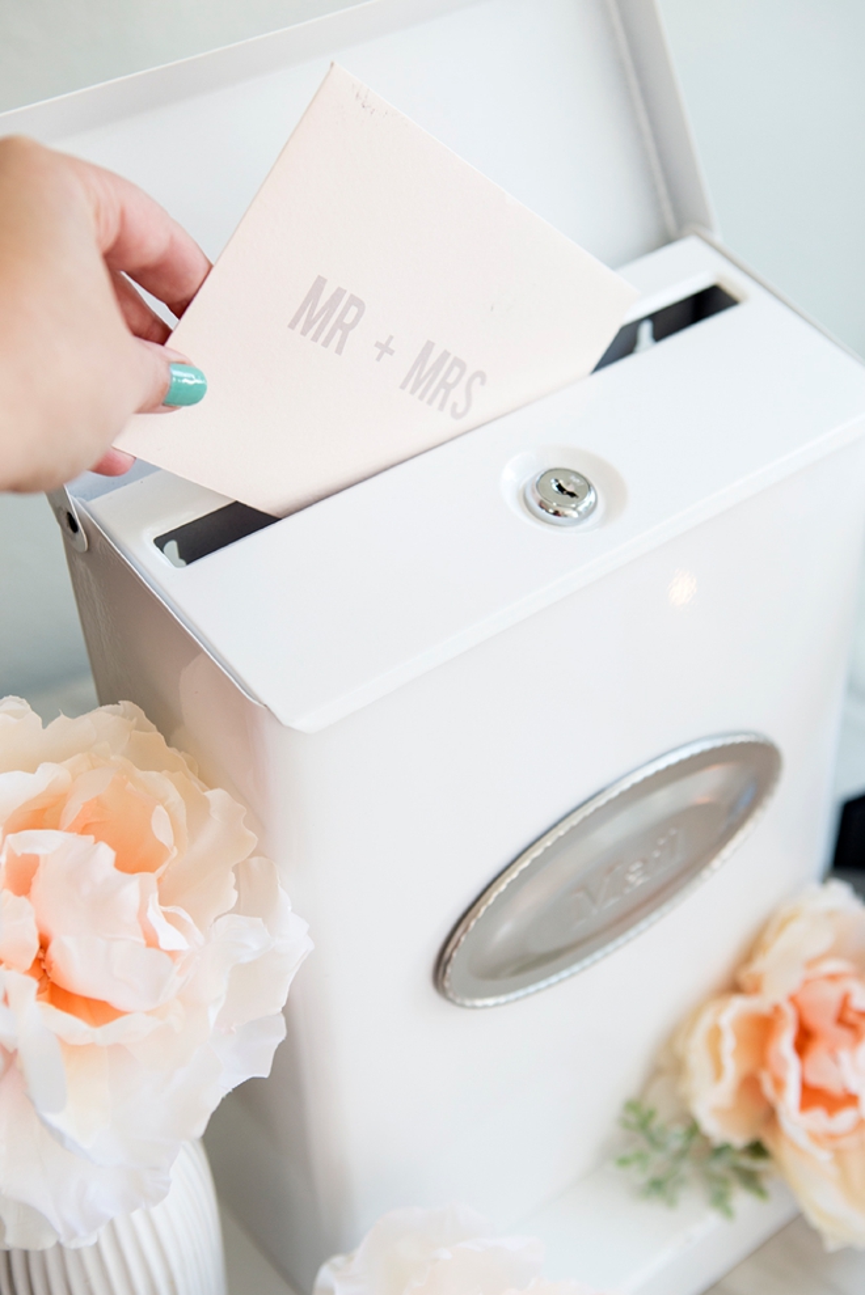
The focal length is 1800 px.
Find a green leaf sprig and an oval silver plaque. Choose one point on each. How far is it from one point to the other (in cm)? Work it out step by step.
Green leaf sprig: pixel (688, 1160), depth ≈ 71.6 cm
Oval silver plaque: pixel (608, 870), depth ≈ 60.0 cm
Difference in the image plane ≈ 13.7 cm
Depth difference = 71.6 − 60.0 = 11.6 cm
Total distance = √(difference in the image plane² + depth difference²) = √(13.7² + 11.6²) = 18.0 cm
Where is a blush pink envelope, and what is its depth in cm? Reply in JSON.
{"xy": [372, 313], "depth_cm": 51.2}
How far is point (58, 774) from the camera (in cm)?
50.1
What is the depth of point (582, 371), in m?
0.567
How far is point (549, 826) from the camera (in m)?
0.570
